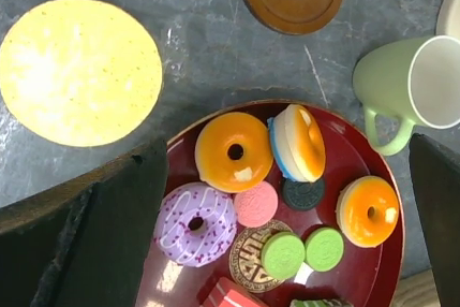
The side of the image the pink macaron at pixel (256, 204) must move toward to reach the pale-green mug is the right.
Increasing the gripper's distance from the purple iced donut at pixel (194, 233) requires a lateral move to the right.
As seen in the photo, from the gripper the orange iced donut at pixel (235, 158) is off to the left.
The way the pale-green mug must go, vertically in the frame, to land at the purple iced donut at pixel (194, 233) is down.
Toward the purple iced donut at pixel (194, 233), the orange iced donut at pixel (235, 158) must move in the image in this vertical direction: down.
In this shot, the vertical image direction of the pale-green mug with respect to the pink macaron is up.
